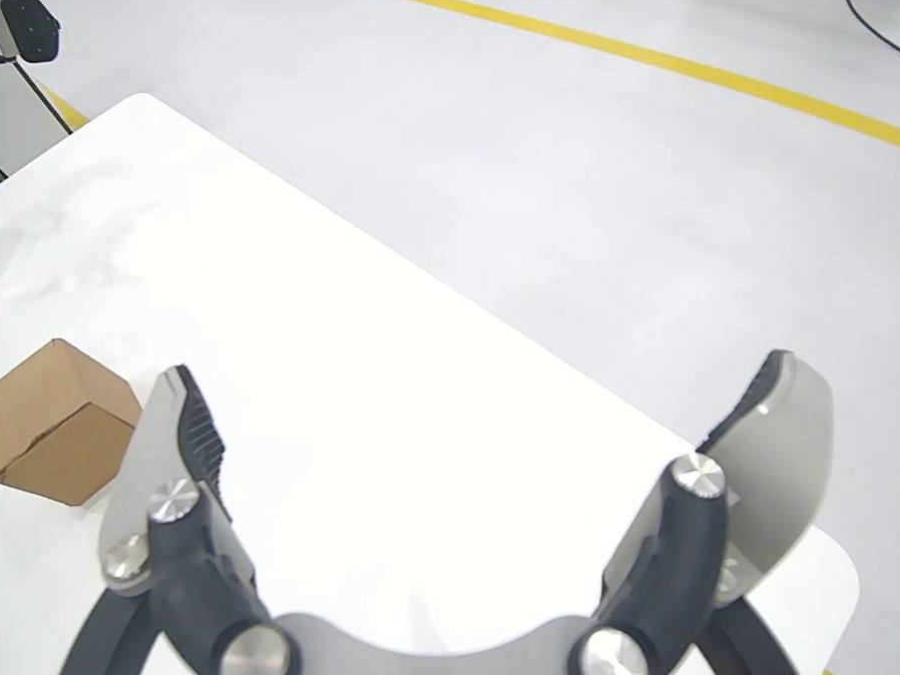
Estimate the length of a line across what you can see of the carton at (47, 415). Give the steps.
Actual size ≈ 11.2 cm
Opposite edges: (12, 370), (103, 486)
Size in the image = √((103 - 12)² + (486 - 370)²) = 147 px
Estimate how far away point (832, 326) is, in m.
1.019
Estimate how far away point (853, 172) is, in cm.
125.9
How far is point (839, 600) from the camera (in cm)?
27.1
